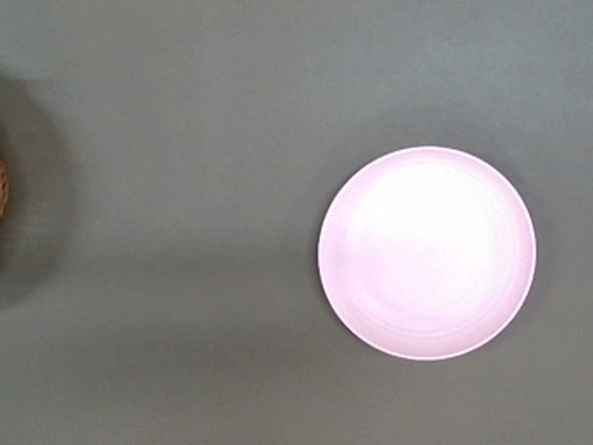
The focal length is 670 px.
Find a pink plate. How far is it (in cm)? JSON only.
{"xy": [427, 246], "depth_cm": 62.4}
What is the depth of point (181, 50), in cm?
61.2
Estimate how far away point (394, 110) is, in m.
0.61
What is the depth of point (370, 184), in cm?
60.7
